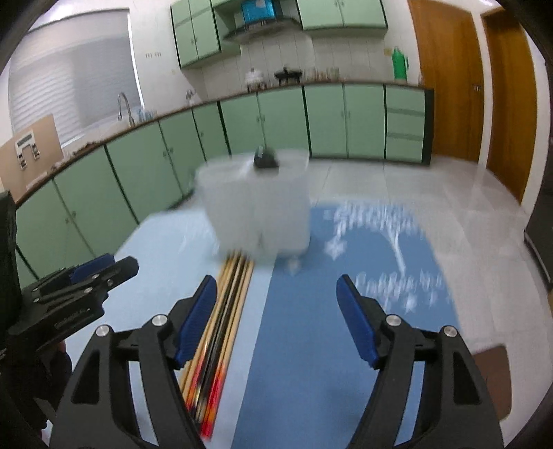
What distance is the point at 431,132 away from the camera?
54.02 inches

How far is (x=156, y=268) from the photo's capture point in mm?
305

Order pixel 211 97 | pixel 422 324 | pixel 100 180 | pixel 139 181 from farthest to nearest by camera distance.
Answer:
pixel 211 97, pixel 139 181, pixel 100 180, pixel 422 324

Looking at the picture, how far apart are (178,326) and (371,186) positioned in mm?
1590

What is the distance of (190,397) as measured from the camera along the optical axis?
0.14m

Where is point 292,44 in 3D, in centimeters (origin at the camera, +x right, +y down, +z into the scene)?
(17.1, -202.8, 171.6)

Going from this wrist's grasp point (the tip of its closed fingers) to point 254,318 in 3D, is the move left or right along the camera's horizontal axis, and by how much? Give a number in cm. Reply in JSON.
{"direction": "left", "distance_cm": 2.6}

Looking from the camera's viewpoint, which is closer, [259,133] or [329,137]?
[329,137]

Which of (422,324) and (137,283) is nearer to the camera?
(422,324)

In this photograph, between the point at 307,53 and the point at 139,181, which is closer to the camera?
the point at 139,181

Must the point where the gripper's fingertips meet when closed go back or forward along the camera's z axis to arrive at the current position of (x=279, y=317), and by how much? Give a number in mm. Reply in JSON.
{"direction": "forward", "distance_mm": 85}

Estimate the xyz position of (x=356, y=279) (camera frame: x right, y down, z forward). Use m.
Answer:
(0.095, 0.065, 0.236)

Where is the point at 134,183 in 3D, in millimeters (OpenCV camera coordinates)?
(-1014, -301, 1234)

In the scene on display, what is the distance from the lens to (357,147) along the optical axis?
176.9cm

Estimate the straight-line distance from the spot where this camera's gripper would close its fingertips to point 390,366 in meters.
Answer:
0.09

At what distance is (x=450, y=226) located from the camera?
0.95 m

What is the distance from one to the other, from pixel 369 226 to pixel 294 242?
0.13 metres

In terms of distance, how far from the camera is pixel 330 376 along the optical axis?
0.15m

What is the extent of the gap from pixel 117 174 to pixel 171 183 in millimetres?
503

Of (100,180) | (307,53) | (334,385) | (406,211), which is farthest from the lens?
(307,53)

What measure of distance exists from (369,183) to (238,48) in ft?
7.18

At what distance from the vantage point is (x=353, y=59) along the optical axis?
5.342ft

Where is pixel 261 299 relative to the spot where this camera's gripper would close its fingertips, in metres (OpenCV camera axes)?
(-0.020, 0.050, 0.107)

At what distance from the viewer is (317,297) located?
0.23 metres

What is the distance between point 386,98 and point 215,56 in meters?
1.91

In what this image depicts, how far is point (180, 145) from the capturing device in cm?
157.4

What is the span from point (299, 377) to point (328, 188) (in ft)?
4.75
